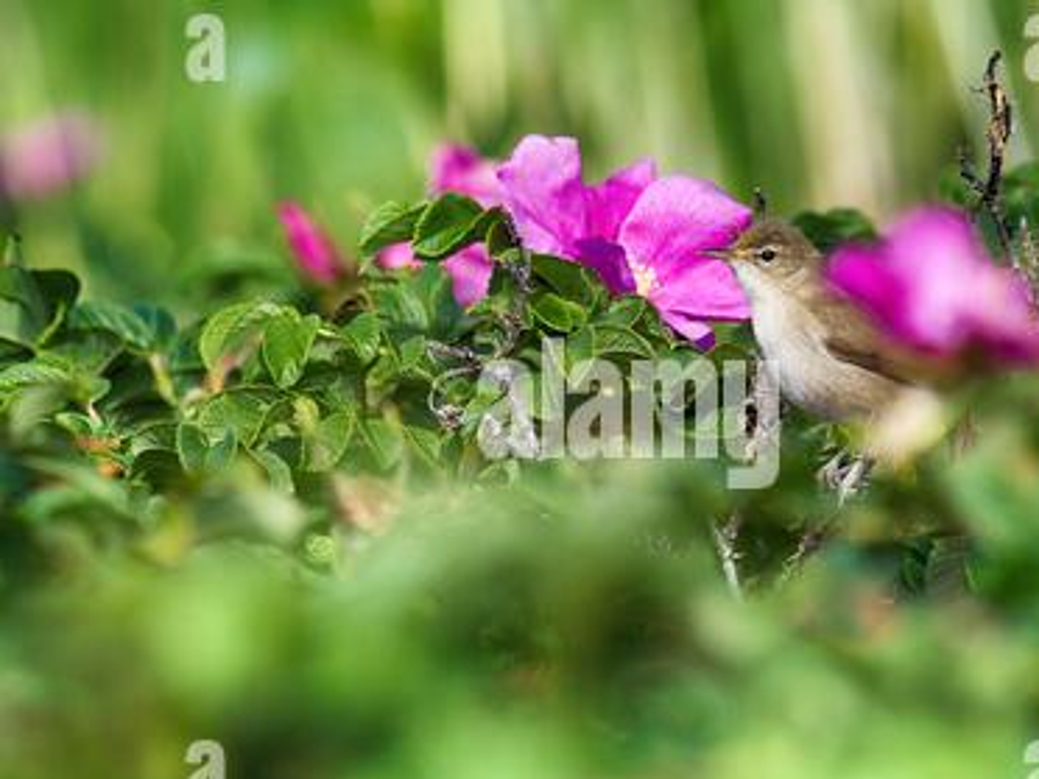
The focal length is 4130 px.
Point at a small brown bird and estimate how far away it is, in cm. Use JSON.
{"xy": [814, 328], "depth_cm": 146.7}
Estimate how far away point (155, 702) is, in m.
0.892
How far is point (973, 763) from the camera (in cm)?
88.6
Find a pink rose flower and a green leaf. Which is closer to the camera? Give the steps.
Pink rose flower: at (956, 297), depth ≈ 98.5 cm
Green leaf: at (233, 330), depth ≈ 120.0 cm
Comparison: 98.5 < 120.0
Closer: pink rose flower
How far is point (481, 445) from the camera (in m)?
1.097
